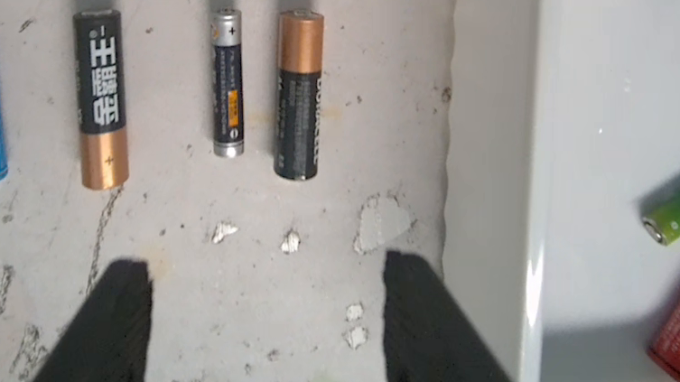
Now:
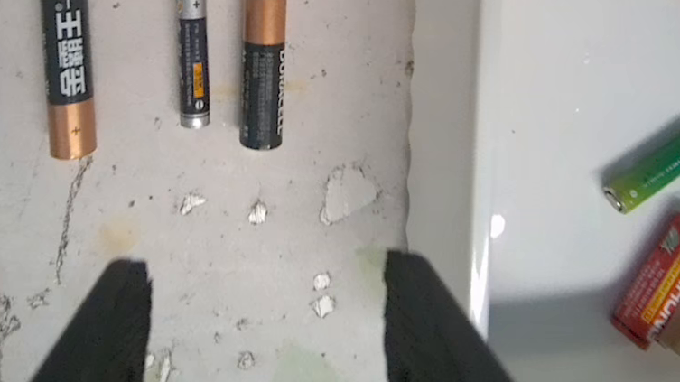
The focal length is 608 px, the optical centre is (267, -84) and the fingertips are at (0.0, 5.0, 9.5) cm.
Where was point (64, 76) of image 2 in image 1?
[97, 105]
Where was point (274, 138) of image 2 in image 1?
[309, 168]
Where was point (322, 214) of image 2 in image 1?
[356, 243]
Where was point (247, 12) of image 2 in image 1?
[283, 38]
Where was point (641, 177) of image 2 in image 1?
out of view
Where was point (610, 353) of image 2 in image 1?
out of view
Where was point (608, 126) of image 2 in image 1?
[648, 155]
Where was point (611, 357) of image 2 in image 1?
out of view
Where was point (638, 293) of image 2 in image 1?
[676, 326]
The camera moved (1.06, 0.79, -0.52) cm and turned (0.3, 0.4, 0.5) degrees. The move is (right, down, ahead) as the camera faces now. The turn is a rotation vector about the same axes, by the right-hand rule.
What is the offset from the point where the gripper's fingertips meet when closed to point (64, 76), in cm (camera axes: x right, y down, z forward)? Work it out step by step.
In image 1: (97, 105)
Lens distortion: small
Without the rotation = (97, 105) rotated by (-0.3, -0.4, -0.5) degrees = (94, 110)
Disparity in y = 110 - 76 = 34 px
Pixels from centre = 110 - (-84) = 194 px
Depth = (focal length * move down - pixels from centre * move ahead) / disparity = (608 * 0.79 - 194 * (-0.52)) / 34 = (480.32 - (-100.88)) / 34 = 581.2 / 34 = 17.1 cm
Right of the camera ≈ -5.7 cm
Down from the camera ≈ 4.2 cm
From the fingertips = (right, down, depth) - fingertips = (-5.7, 4.2, 17.1) - (0.0, 5.0, 9.5) = (-5.7, -0.8, 7.6) cm
Is that point where the fingertips would close? no
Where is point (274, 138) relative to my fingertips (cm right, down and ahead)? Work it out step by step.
In image 1: (309, 168)
Lens distortion: small
Without the rotation = (309, 168) rotated by (-0.3, -0.4, -0.5) degrees = (307, 171)
Disparity in x = 307 - 274 = 33 px
Pixels from centre = 307 - 267 = 40 px
Depth = (focal length * move right - pixels from centre * move ahead) / disparity = (608 * 1.06 - 40 * (-0.52)) / 33 = (644.48 - (-20.8)) / 33 = 665.28 / 33 = 20.2 cm
Right of the camera ≈ 0.2 cm
Down from the camera ≈ 6.9 cm
From the fingertips = (right, down, depth) - fingertips = (0.2, 6.9, 20.2) - (0.0, 5.0, 9.5) = (0.2, 1.9, 10.7) cm
Is that point where the fingertips would close? no
